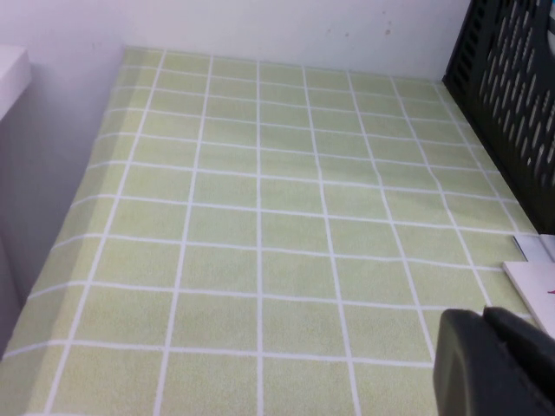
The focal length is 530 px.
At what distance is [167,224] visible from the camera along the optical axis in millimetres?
329

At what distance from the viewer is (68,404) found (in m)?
0.230

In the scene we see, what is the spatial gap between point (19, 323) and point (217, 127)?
0.219 meters

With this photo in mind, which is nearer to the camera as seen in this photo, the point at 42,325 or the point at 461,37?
the point at 42,325

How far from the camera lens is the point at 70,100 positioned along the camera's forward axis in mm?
547

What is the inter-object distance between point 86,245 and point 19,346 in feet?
0.229

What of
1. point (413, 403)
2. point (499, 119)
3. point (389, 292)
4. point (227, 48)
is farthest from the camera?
point (227, 48)

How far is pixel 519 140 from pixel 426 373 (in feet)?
0.758

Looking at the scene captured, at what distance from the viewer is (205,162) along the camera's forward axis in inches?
15.23

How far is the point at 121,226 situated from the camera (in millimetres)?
321

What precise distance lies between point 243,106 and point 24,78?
216 mm

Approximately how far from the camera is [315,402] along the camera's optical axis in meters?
0.250

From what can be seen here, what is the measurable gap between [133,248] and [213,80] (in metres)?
0.234

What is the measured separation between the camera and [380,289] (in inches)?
12.38

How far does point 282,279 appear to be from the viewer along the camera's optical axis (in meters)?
0.309

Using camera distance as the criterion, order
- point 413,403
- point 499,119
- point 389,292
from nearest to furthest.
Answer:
point 413,403, point 389,292, point 499,119

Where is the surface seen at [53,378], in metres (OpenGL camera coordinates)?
(-0.101, -0.074, -0.238)

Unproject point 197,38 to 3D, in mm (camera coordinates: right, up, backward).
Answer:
(-80, 171, -520)

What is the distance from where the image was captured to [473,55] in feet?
1.664

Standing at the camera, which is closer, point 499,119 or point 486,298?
point 486,298

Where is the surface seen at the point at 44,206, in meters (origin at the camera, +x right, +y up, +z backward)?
(-0.277, 0.007, -0.628)

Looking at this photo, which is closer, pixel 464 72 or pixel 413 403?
pixel 413 403

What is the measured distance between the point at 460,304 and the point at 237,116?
0.237 meters
